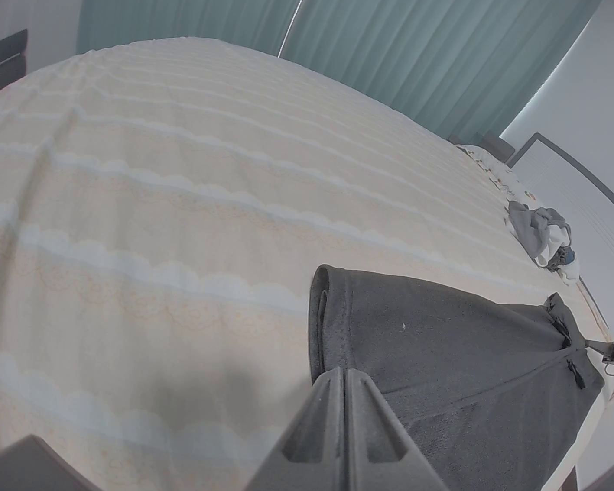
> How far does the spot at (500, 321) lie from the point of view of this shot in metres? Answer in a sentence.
The camera depth at the spot at (500, 321) is 0.170 m.
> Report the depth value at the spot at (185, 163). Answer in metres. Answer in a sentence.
Looking through the camera, the spot at (185, 163) is about 0.179 m away.
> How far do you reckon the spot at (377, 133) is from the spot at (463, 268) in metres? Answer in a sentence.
Taking depth into account, the spot at (377, 133) and the spot at (463, 268) are 0.366 m apart.
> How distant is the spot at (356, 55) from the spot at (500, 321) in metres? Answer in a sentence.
A string stretched from the spot at (500, 321) to the spot at (356, 55) would measure 1.566 m.
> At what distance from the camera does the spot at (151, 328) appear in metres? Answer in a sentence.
The spot at (151, 328) is at a depth of 0.095 m.
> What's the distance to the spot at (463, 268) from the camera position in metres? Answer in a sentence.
The spot at (463, 268) sits 0.232 m from the camera.
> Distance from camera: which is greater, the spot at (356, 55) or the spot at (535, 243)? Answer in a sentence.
Checking the spot at (356, 55) against the spot at (535, 243), the farther from the camera turns out to be the spot at (356, 55).
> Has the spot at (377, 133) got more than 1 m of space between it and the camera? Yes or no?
no
